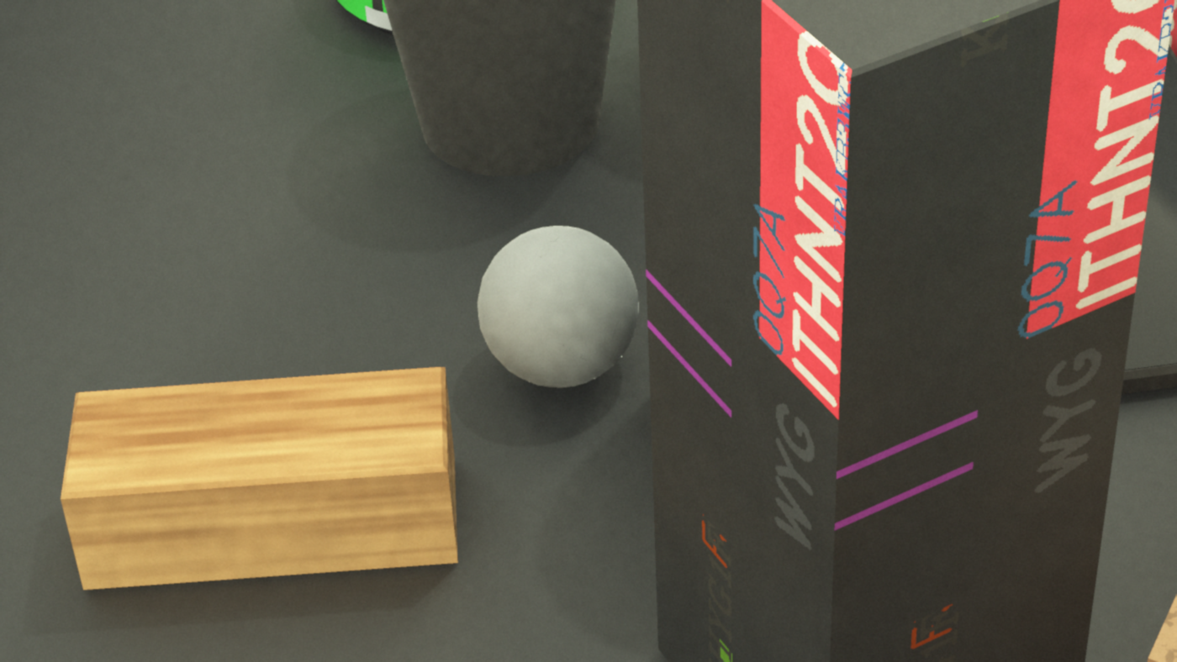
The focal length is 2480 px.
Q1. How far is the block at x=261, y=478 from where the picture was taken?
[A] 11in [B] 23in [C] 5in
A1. [B] 23in

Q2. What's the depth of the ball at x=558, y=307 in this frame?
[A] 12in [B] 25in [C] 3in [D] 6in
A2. [B] 25in

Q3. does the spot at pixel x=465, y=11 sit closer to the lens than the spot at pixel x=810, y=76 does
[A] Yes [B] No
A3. [B] No

